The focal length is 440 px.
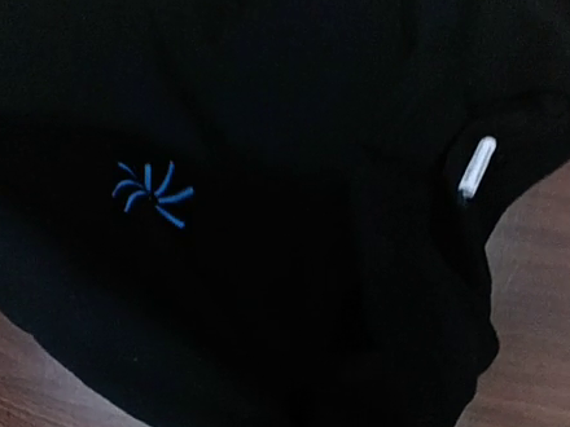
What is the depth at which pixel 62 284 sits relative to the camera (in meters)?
0.223

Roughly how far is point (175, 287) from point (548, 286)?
18.6cm

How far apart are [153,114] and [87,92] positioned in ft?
0.200

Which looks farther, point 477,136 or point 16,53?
point 16,53

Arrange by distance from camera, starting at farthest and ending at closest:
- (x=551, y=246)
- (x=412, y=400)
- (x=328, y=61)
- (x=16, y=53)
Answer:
(x=16, y=53) → (x=328, y=61) → (x=551, y=246) → (x=412, y=400)

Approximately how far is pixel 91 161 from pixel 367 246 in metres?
0.171

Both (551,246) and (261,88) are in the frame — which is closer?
(551,246)

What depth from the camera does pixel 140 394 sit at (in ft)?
0.637

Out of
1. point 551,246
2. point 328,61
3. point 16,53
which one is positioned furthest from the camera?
point 16,53

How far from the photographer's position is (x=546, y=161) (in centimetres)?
18.4

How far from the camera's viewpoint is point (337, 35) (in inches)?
8.84

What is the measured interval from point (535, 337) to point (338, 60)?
6.82 inches

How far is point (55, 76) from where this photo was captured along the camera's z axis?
0.897 ft

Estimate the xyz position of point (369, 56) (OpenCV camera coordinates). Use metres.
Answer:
(0.043, -0.083, 0.218)

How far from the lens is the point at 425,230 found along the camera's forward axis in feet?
0.607

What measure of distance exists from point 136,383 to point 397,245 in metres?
0.140

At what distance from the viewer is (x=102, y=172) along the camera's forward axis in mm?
244

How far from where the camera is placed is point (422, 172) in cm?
19.3

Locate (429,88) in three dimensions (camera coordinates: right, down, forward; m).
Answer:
(0.069, -0.061, 0.200)

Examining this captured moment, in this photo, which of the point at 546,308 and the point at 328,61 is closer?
the point at 546,308

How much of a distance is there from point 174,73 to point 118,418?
20.6cm

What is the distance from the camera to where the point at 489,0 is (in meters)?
0.201

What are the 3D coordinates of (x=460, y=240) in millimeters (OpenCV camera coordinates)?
(76, 11, 181)
